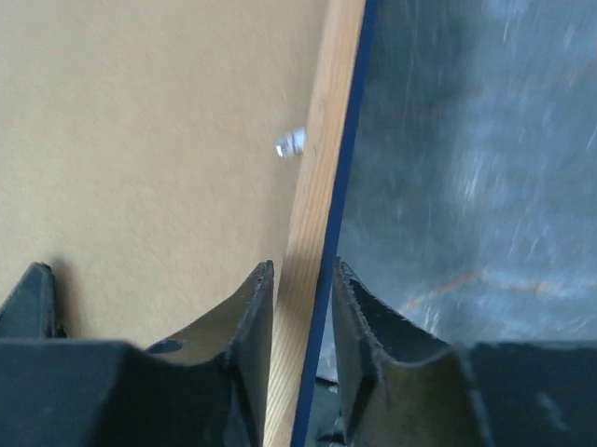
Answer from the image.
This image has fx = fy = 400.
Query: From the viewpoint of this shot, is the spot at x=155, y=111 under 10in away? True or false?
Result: true
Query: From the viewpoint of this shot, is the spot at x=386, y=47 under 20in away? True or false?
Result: true
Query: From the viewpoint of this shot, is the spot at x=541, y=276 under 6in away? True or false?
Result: false
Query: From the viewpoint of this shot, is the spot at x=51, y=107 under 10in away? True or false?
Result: true
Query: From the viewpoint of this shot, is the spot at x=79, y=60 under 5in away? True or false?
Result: false
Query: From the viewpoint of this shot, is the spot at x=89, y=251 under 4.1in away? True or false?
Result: false
